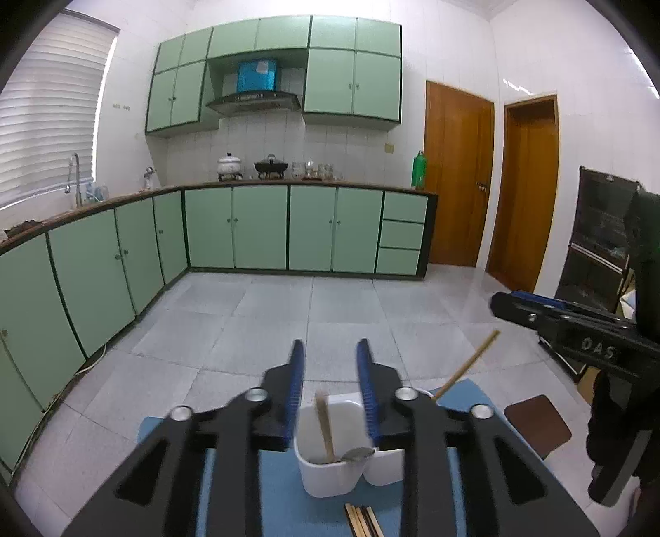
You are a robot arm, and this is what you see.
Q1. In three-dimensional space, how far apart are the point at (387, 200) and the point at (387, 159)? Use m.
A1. 0.66 meters

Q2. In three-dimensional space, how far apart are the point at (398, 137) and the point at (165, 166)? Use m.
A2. 2.41 meters

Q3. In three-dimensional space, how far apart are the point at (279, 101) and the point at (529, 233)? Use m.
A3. 2.59 meters

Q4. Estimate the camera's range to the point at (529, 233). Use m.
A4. 1.89 meters

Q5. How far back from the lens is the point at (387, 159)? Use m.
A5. 2.19 meters

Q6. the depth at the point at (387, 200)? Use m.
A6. 1.85 meters

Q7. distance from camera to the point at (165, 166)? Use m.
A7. 2.07 meters

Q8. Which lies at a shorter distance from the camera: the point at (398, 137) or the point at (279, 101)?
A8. the point at (279, 101)

